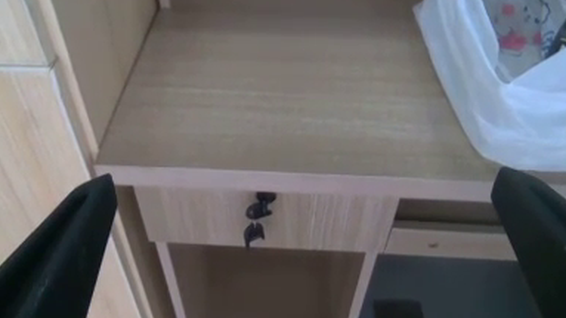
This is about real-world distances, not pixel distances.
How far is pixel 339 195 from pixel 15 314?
0.420 metres

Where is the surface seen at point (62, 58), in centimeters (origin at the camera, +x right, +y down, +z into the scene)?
(-17.9, -8.1, 39.1)

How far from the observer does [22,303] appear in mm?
84

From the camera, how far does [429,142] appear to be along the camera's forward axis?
494 mm

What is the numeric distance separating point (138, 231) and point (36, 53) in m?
0.260

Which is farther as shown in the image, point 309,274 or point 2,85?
point 309,274

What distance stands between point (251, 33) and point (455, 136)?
278mm

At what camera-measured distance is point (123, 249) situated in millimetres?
544

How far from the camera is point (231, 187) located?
18.08 inches

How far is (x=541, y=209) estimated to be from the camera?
0.113m

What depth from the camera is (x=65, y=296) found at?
0.094m

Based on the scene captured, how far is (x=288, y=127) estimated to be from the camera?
499 millimetres

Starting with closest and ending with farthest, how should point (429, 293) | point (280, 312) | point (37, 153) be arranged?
point (37, 153) → point (280, 312) → point (429, 293)

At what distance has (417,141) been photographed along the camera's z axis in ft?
1.624

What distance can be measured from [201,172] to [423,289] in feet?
2.574

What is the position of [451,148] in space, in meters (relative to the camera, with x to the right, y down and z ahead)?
(0.166, -0.009, 0.490)

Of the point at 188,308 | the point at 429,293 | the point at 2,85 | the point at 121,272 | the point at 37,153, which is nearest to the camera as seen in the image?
the point at 2,85

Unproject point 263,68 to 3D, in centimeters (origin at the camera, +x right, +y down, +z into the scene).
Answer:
(-2.3, -10.2, 56.9)

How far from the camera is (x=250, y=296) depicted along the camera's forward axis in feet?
3.040

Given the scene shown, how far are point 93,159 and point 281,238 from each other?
216mm

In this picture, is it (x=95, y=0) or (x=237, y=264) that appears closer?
(x=95, y=0)

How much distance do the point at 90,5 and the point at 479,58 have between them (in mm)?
352

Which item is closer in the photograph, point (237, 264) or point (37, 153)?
point (37, 153)
